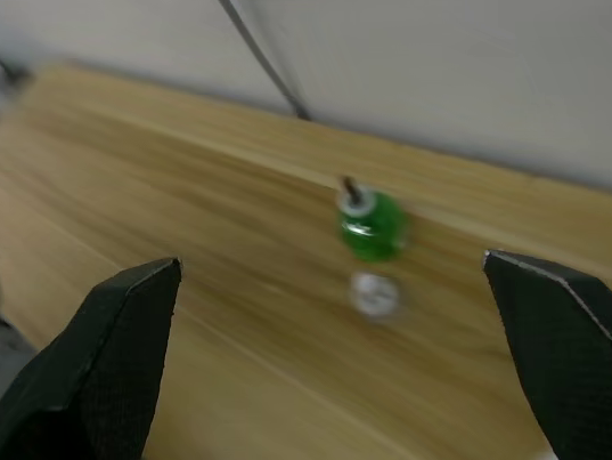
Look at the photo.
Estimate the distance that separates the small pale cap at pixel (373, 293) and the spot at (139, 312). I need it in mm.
About 229 millimeters apart.
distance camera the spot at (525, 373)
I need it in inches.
Approximately 3.4 inches.
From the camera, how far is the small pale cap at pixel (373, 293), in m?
The depth is 0.292 meters.
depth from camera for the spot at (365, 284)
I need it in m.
Roughly 0.297 meters.
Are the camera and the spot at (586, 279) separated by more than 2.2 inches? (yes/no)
yes
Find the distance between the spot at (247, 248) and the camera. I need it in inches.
About 13.9 inches.
